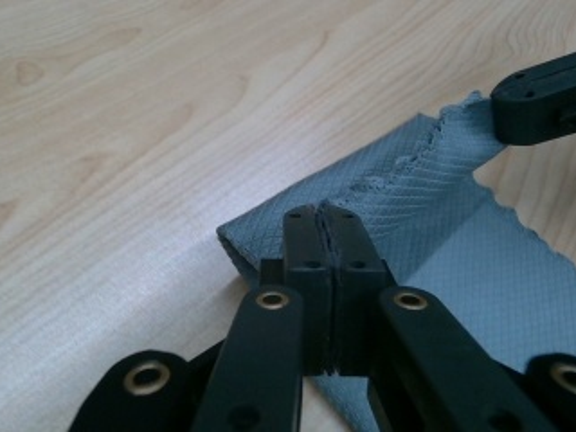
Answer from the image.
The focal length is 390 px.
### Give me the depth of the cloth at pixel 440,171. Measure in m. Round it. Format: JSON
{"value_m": 0.13}

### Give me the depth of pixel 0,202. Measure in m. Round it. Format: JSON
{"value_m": 0.14}

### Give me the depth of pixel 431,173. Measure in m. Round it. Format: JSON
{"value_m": 0.13}

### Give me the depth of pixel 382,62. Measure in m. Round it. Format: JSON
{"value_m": 0.22}

